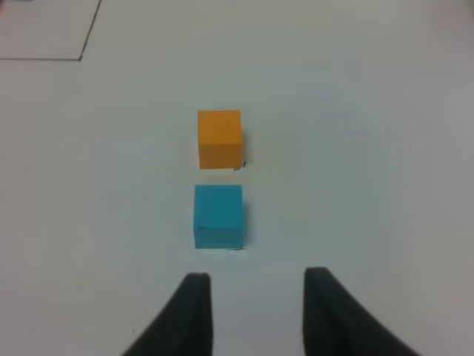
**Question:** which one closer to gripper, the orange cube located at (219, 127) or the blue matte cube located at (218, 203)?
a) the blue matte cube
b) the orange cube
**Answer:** a

